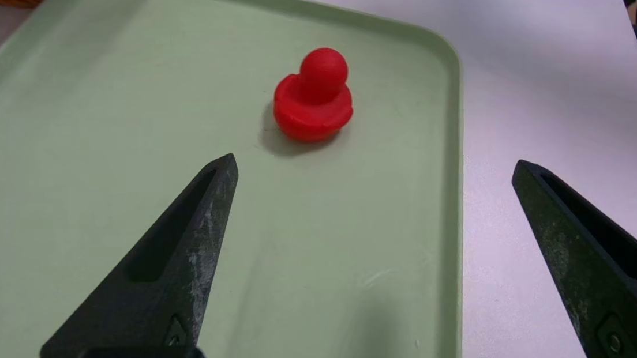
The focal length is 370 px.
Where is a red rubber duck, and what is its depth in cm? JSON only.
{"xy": [313, 101], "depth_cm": 20.4}
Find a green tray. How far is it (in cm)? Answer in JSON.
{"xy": [128, 82], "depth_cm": 22.2}
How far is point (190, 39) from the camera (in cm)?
24.6
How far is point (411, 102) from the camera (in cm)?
24.7
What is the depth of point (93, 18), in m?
0.243
